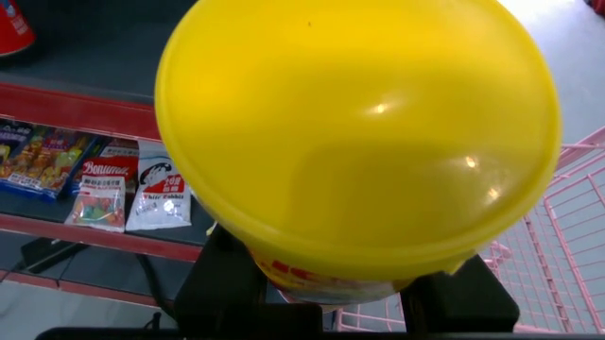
Question: For my depth test, please say which of pixel x=52, y=139 and pixel x=103, y=30 is the farther object.
Answer: pixel x=52, y=139

Question: What depth does the camera see pixel x=119, y=267 at? A rough figure will do.
Answer: about 1.03 m

Question: Is pixel x=41, y=322 or is pixel x=131, y=82 the farther one from the camera?
Answer: pixel x=41, y=322

Question: Looking at this photo, would you say pixel x=99, y=21 is nearer to the camera than pixel x=98, y=262?
Answer: yes

